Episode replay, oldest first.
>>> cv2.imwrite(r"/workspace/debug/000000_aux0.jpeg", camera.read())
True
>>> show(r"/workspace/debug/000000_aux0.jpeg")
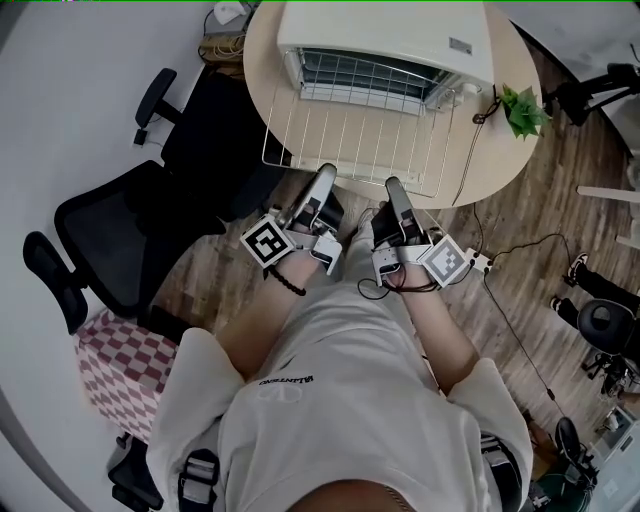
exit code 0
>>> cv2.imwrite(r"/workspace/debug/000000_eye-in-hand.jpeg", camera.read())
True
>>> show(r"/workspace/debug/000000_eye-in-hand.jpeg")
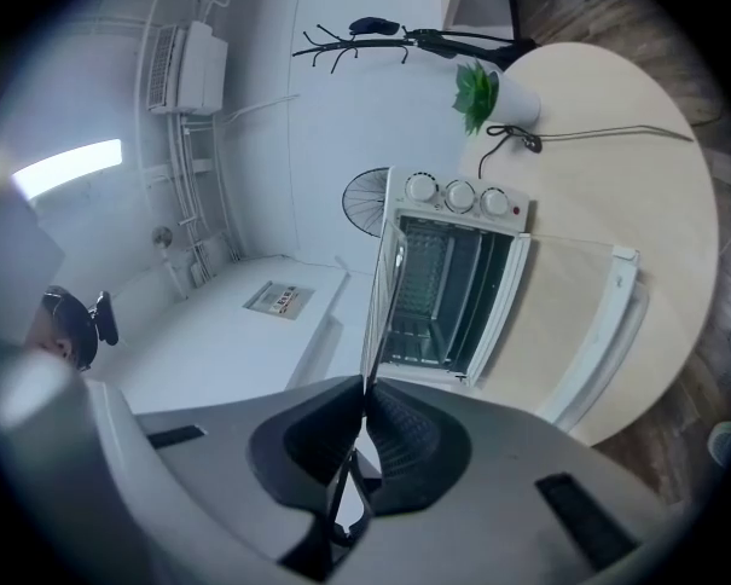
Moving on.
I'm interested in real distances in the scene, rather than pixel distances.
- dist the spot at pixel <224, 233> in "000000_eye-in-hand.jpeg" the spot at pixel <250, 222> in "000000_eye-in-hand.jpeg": 0.39 m
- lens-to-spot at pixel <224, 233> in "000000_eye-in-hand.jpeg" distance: 1.93 m
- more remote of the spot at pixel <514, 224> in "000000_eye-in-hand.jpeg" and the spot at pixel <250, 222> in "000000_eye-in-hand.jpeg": the spot at pixel <250, 222> in "000000_eye-in-hand.jpeg"
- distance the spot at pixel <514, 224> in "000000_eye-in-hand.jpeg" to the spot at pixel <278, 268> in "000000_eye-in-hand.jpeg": 2.22 m
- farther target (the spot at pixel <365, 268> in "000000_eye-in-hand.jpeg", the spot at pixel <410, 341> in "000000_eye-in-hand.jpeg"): the spot at pixel <365, 268> in "000000_eye-in-hand.jpeg"
